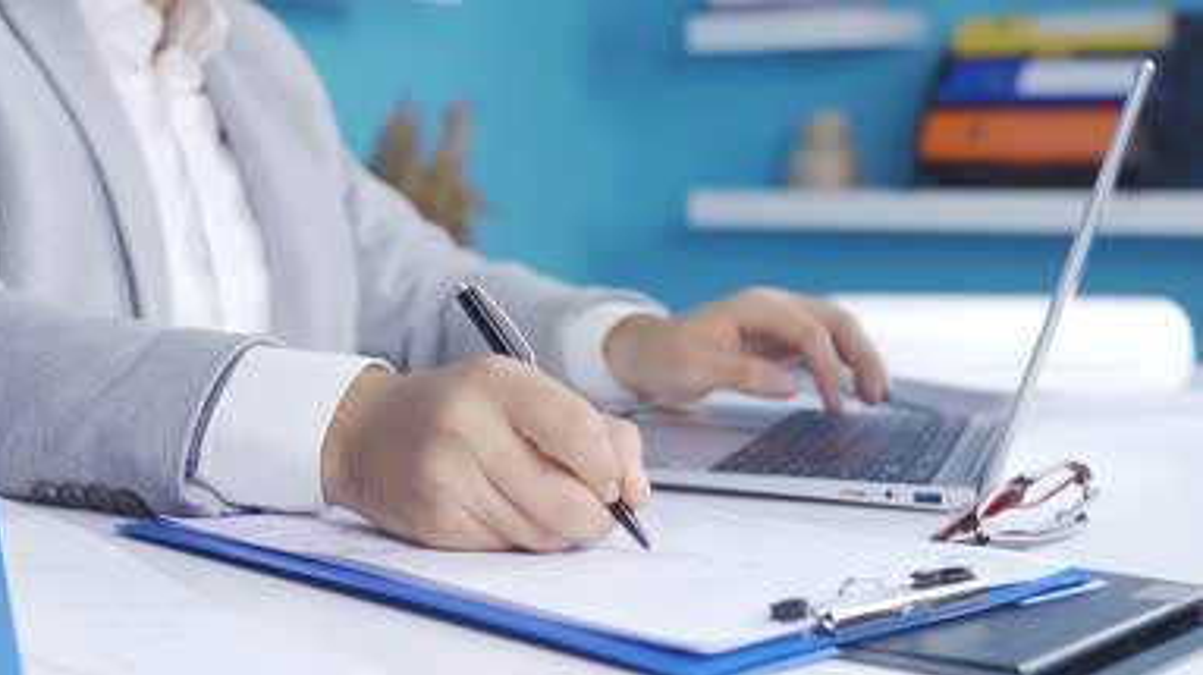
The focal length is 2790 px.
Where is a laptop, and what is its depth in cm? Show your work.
Pixel: (881, 437)
Opposite edges: (673, 488), (1151, 80)
Size in pixels = √((1151 - 673)² + (488 - 80)²) = 628 px
Physical size ≈ 25.8 cm
Depth = focal length · physical size / size in pixels = 2790 · 25.8 / 628 = 114.6 cm
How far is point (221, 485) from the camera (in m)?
0.948
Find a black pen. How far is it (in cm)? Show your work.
Pixel: (526, 356)
Opposite edges: (463, 284), (648, 547)
Size in pixels = √((648 - 463)² + (547 - 284)²) = 322 px
Physical size ≈ 11.1 cm
Depth = focal length · physical size / size in pixels = 2790 · 11.1 / 322 = 96.2 cm
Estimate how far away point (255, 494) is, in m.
0.946
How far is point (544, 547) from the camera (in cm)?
89.3
